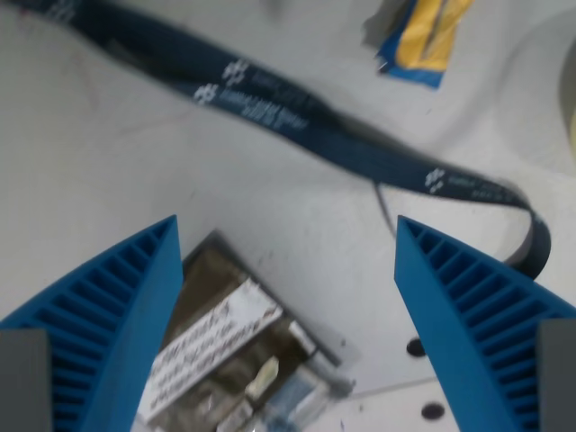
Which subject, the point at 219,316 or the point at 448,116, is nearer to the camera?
the point at 448,116

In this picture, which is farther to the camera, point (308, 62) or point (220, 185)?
point (220, 185)

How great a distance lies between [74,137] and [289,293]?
0.172 m

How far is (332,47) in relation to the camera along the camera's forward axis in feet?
1.029

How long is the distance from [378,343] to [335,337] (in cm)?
3.2

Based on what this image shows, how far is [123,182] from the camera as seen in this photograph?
345mm

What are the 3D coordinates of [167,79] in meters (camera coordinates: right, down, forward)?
(-0.070, -0.081, 0.312)

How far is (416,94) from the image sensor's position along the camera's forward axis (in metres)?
0.325

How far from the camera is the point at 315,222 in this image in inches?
14.07

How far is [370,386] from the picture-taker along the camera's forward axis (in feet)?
1.350

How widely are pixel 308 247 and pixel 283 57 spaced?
124mm

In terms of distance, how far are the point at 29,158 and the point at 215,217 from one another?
4.67 inches

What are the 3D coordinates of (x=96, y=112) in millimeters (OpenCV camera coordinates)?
(-116, -66, 327)

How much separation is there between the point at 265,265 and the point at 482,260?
0.260m

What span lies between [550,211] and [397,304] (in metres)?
0.117

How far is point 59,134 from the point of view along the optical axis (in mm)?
332

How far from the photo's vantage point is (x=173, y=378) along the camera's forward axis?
39.7 cm

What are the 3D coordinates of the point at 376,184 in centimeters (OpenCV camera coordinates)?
(5.5, -2.4, 34.6)

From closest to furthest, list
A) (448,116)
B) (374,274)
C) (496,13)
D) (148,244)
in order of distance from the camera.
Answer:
(148,244) < (496,13) < (448,116) < (374,274)

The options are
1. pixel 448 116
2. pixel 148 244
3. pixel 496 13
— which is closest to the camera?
pixel 148 244

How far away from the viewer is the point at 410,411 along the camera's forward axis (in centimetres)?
42.0

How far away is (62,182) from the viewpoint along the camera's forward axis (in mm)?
344

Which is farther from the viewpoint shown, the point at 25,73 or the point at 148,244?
the point at 25,73
